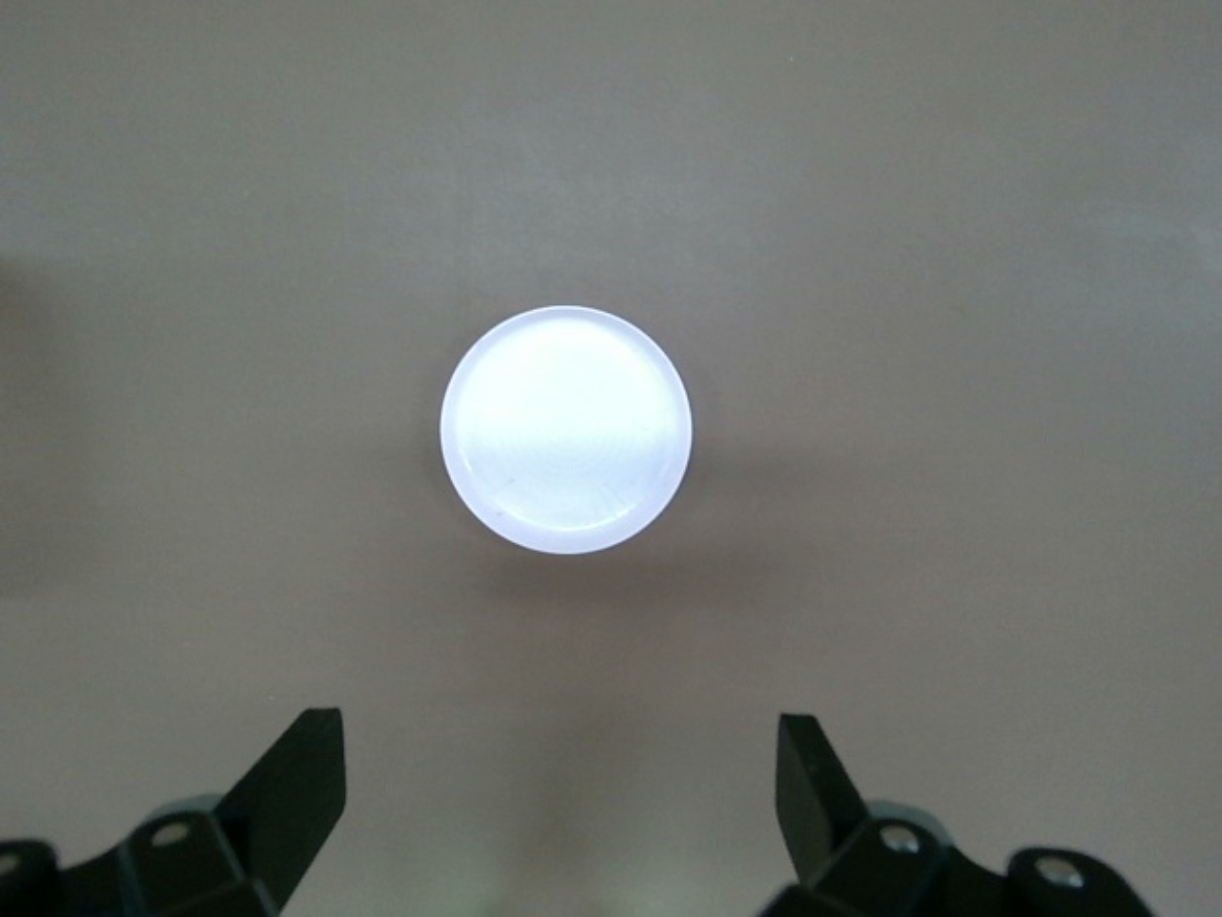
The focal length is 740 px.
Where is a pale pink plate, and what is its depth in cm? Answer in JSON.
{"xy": [568, 430], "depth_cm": 56.5}
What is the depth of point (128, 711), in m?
0.593
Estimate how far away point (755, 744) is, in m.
0.616
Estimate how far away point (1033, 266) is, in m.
0.554
